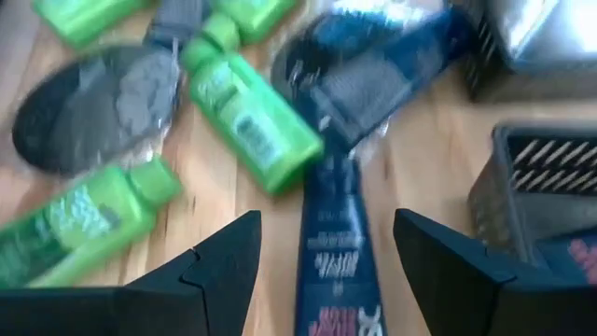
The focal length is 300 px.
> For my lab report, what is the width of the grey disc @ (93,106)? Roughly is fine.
About 0.10 metres
